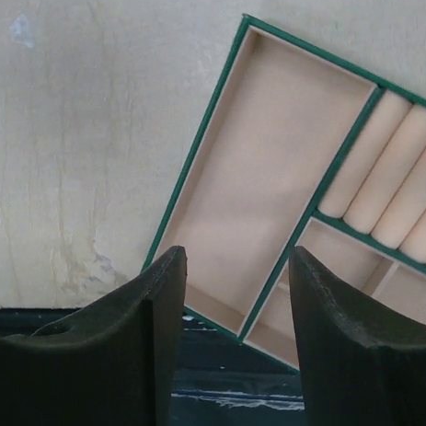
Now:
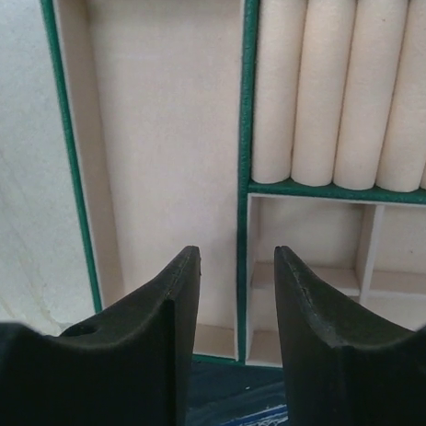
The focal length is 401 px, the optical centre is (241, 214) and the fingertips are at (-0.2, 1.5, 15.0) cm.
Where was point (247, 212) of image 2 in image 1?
[303, 229]
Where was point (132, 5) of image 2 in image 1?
[288, 57]
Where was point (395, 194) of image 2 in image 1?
[409, 260]
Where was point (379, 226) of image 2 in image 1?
[388, 278]
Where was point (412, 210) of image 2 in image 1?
[415, 276]
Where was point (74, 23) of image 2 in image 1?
[247, 52]
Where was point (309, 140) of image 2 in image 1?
[368, 198]
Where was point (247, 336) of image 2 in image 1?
[254, 321]
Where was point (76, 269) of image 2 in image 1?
[138, 217]
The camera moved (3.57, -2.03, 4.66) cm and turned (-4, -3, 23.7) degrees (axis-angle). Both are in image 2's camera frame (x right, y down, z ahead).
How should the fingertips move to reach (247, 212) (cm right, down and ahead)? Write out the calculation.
In image 1: (303, 229)
Lens distortion: small
Corrected for the turn = (303, 229) rotated by (4, 3, -23.7) degrees = (319, 171)
Disparity in x = 319 − 247 = 72 px
Pixels from centre = 319 − 241 = 78 px
Depth = (focal length × move right − pixels from centre × move ahead) ÷ disparity = (401 × 3.57 − 78 × 4.66) ÷ 72 = (1431.57 − 363.48) ÷ 72 = 1068.09 ÷ 72 = 14.8 cm
Right of the camera = (x − centre x) × depth ÷ focal length = (247 − 241) × 14.8 ÷ 401 = 0.2 cm
Down from the camera = (y − centre y) × depth ÷ focal length = (212 − 214) × 14.8 ÷ 401 = -0.1 cm
Offset = (right, down, depth) − fingertips = (0.2, -0.1, 14.8) − (-0.2, 1.5, 15.0) = (0.4, -1.6, -0.2) cm
Would the fingertips close on that exact spot? maybe
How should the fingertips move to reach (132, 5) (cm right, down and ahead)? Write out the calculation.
In image 1: (288, 57)
Lens distortion: small
Corrected for the turn = (288, 57) rotated by (4, 3, -23.7) degrees = (235, 14)
Disparity in x = 235 − 132 = 103 px
Pixels from centre = 235 − 241 = -6 px
Depth = (focal length × move right − pixels from centre × move ahead) ÷ disparity = (401 × 3.57 − (-6) × 4.66) ÷ 103 = (1431.57 − (-27.96)) ÷ 103 = 1459.53 ÷ 103 = 14.2 cm
Right of the camera = (x − centre x) × depth ÷ focal length = (132 − 241) × 14.2 ÷ 401 = -3.9 cm
Down from the camera = (y − centre y) × depth ÷ focal length = (5 − 214) × 14.2 ÷ 401 = -7.4 cm
Offset = (right, down, depth) − fingertips = (-3.9, -7.4, 14.2) − (-0.2, 1.5, 15.0) = (-3.7, -8.9, -0.8) cm
Would the fingertips close on that exact spot? no
